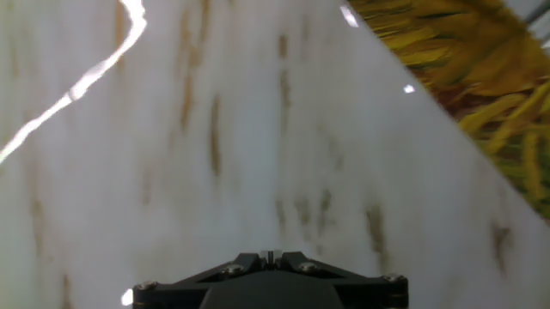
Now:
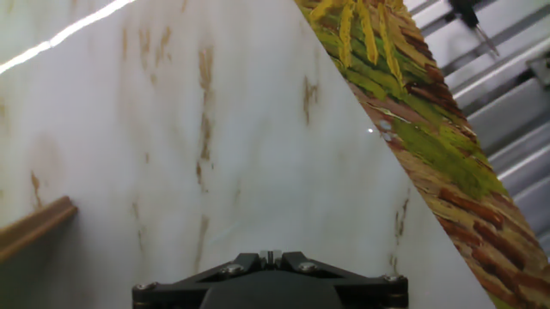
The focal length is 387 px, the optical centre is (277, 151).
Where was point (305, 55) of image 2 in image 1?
[492, 195]
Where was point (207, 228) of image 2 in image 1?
out of view
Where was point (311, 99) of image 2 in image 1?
[509, 245]
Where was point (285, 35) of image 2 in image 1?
[465, 176]
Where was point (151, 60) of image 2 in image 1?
[319, 229]
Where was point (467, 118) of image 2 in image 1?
out of view
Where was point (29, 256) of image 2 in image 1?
out of view
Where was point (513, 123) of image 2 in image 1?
out of view
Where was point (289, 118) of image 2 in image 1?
[487, 270]
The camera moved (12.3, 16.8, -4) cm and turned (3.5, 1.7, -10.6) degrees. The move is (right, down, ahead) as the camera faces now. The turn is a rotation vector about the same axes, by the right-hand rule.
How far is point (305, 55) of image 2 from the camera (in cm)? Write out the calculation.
Match in image 1: (492, 195)
Lens distortion: small
With the camera's turn undone = (492, 195) rotated by (-3.5, -1.7, 10.6) degrees = (466, 256)
Shift in y = 256 - 55 = 201 px
Pixels from centre = 256 - 151 = 105 px
Depth = (focal length · move down - pixels from centre · move ahead) / shift = (387 · 16.8 - 105 · (-4)) / 201 = (6501.6 - (-420)) / 201 = 6921.6 / 201 = 34.4 cm
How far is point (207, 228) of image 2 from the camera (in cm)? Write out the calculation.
Match in image 1: out of view, so can't triangulate
Depth ≈ 33.7 cm
